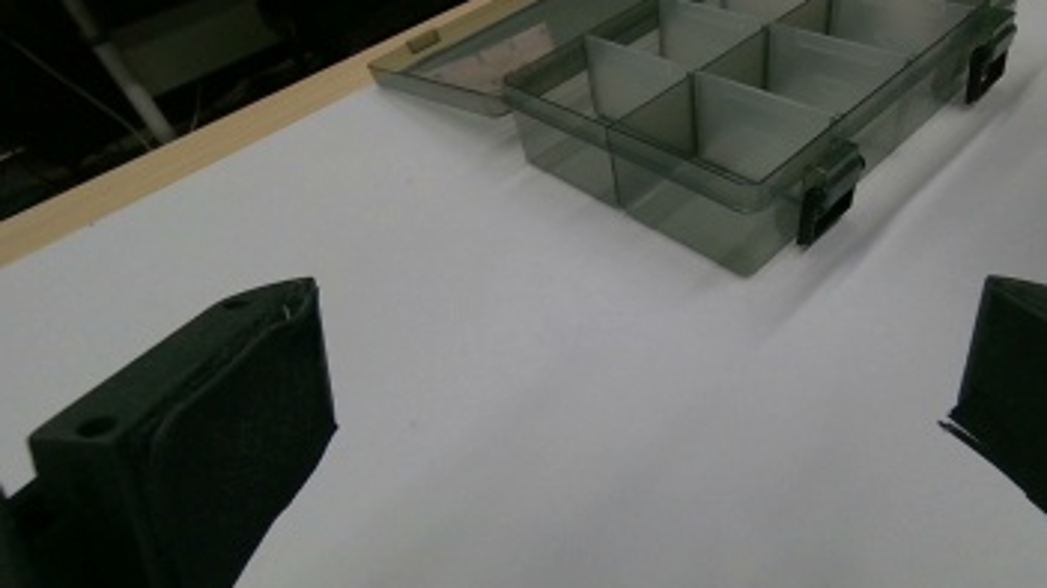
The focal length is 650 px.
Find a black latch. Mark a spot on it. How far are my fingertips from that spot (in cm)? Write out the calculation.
Where the fingertips would meet: at (654, 341), depth: about 11.4 cm
Black latch: at (830, 195), depth: about 21.8 cm
Forward = object depth - fingertip depth = 21.8 - 11.4 = 10.4 cm
Right of the fingertips: about 6.8 cm
Down from the fingertips: about -4.2 cm
Distance = sqrt(forward^2 + right^2 + down^2) = sqrt(10.4^2 + 6.8^2 + (-4.2)^2) = 13.1 cm
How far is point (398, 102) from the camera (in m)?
0.359
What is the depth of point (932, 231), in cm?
23.2
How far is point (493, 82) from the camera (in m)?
0.354
